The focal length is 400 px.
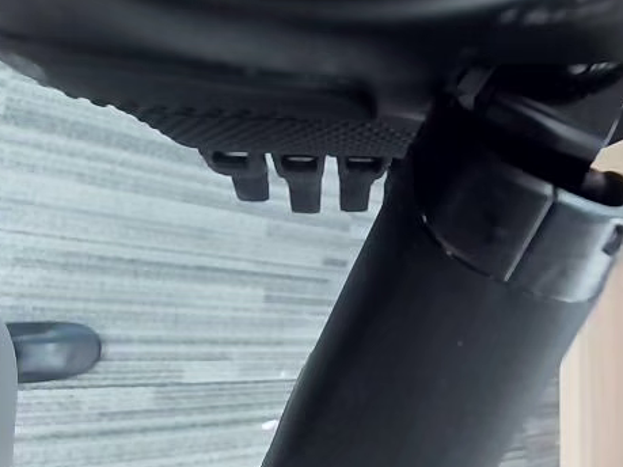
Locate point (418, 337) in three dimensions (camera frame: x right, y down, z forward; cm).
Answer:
(1.4, 1.3, 4.9)

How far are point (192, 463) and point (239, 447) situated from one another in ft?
0.214

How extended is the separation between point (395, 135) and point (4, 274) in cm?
59.4

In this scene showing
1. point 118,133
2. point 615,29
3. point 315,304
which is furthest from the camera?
point 315,304

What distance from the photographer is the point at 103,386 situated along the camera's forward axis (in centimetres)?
54.3

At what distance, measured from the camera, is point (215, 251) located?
0.618m

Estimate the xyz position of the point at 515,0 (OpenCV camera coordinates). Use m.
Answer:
(0.020, -0.023, 0.039)

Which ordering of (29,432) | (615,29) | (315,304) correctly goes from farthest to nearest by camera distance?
(315,304), (29,432), (615,29)

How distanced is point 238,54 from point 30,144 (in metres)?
0.615

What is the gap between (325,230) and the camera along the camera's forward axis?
69.0 cm

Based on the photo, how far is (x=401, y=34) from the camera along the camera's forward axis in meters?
0.043

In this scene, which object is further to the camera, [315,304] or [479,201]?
[315,304]

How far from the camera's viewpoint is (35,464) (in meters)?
0.504

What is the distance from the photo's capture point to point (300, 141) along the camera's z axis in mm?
80

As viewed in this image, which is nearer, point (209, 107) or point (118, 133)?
point (209, 107)

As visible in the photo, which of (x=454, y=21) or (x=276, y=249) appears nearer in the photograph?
(x=454, y=21)

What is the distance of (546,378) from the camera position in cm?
5.0

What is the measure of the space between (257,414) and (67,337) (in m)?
0.270

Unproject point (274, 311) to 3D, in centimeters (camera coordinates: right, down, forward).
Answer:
(-5.7, 12.3, 63.8)

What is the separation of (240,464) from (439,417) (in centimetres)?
63.6

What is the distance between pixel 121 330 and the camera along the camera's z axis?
22.08 inches

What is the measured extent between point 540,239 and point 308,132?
45mm

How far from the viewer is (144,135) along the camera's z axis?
23.94 inches
